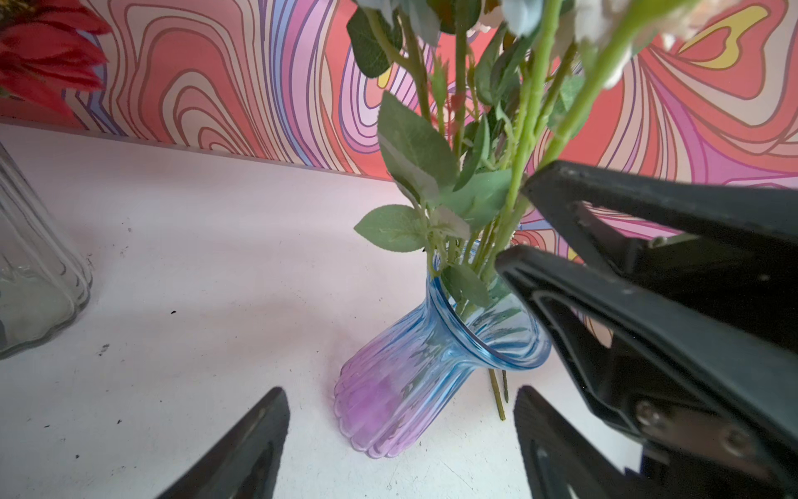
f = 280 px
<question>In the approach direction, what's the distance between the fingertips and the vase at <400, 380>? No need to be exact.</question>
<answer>10 cm</answer>
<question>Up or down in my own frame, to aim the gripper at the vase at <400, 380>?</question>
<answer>Down</answer>
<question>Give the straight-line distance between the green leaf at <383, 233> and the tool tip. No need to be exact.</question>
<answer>8 cm</answer>
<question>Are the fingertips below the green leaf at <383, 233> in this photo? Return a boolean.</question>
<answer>True</answer>
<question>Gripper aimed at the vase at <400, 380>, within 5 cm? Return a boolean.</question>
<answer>False</answer>
